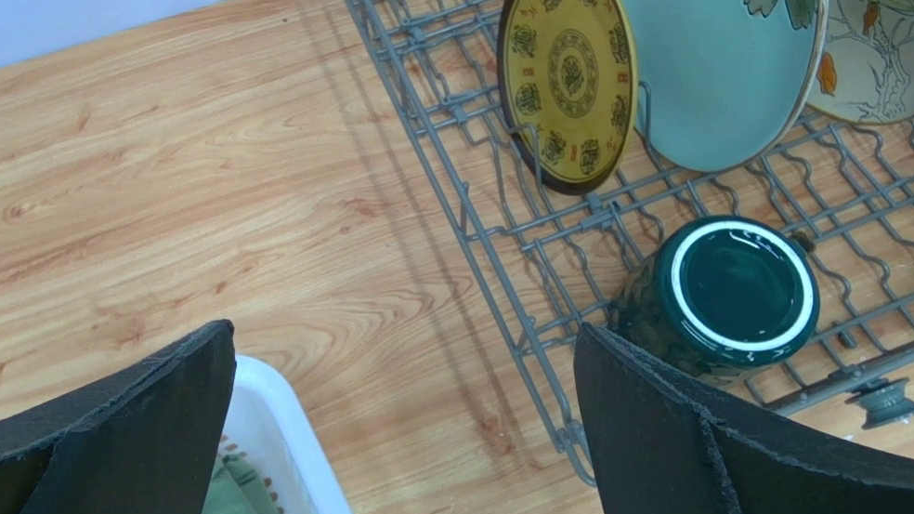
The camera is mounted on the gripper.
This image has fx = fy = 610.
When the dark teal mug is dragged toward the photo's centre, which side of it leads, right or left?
Left

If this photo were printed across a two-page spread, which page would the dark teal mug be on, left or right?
Right

